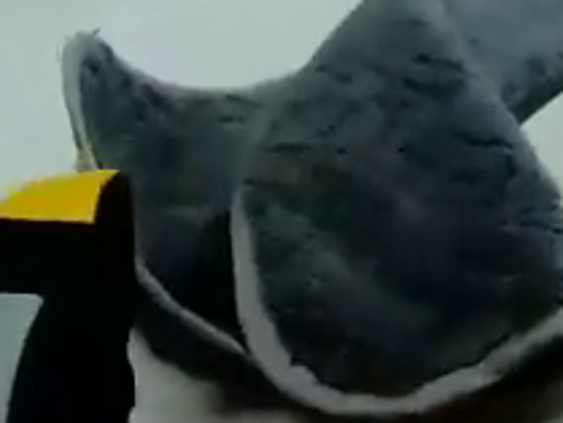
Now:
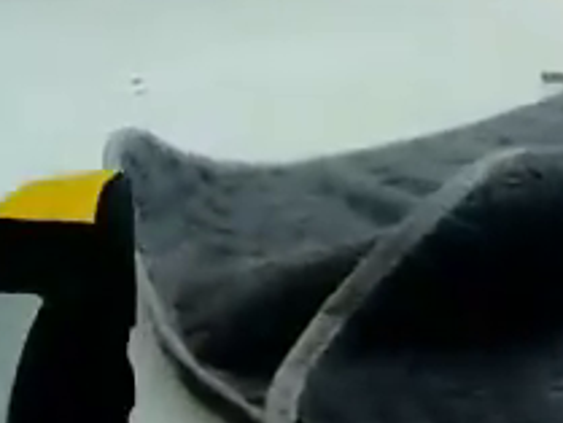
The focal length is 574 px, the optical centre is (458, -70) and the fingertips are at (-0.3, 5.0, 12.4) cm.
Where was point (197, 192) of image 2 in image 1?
[147, 116]
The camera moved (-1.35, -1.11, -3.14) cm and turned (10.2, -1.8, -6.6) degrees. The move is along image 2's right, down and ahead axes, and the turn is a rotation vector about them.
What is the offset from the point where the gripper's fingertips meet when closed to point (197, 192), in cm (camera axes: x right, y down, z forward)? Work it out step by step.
Match in image 1: (147, 116)
Lens distortion: too large to triangulate
Depth by eye ≈ 21.6 cm
Right of the camera ≈ -11.6 cm
Down from the camera ≈ 11.6 cm
Offset = (right, down, depth) - fingertips = (-11.6, 11.6, 21.6) - (-0.3, 5.0, 12.4) = (-11.3, 6.6, 9.2) cm
Would the fingertips close on that exact spot? no
